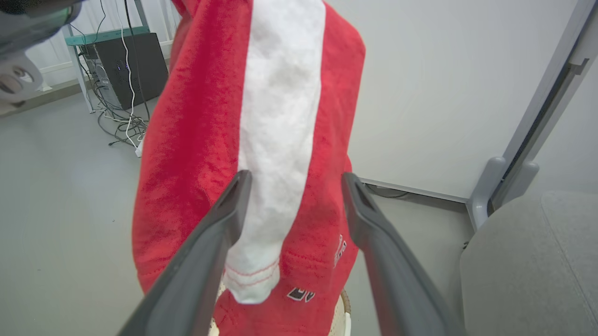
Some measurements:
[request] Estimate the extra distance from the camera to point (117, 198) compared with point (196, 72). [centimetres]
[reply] 78.9 cm
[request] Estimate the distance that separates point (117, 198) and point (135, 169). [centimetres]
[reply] 19.4 cm
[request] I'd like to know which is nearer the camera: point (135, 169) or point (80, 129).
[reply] Point (135, 169)
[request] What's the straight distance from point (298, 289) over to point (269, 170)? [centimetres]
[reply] 7.5 cm
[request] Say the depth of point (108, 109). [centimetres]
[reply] 161.9 cm
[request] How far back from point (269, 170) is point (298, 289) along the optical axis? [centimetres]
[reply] 2.7 cm
